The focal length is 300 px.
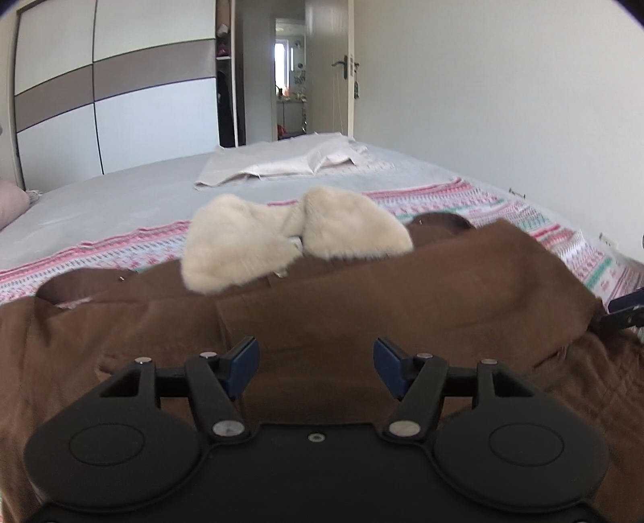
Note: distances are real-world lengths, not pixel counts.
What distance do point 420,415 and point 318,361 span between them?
0.144 meters

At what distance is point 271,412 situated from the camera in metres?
0.168

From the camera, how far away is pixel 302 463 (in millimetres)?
50

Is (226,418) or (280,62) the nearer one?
(226,418)

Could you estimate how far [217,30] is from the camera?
142.5 centimetres

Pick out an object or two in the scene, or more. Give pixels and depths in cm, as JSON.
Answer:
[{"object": "cream fur collar", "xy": [290, 237], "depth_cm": 32.4}, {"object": "large brown coat", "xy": [362, 306], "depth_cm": 25.3}, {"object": "wardrobe", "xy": [121, 101], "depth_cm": 139.5}, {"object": "open doorway", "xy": [290, 81], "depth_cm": 348.3}, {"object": "beige cloth", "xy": [282, 165], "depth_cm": 72.0}]

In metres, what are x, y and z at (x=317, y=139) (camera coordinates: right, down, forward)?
(0.008, -0.550, 1.144)

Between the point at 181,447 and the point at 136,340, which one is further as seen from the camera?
the point at 136,340

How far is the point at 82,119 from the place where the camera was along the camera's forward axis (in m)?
1.324

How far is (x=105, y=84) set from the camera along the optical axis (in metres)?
1.285

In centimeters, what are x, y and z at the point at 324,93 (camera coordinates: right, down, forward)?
(7.5, -144.1, 209.8)

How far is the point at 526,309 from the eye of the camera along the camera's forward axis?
233 mm

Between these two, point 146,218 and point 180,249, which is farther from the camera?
point 146,218

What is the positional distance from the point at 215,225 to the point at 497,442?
31.6 centimetres

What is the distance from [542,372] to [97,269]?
0.437m

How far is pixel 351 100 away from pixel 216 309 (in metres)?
2.029

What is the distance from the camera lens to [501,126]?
1.073 metres

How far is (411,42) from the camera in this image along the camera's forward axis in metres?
1.267
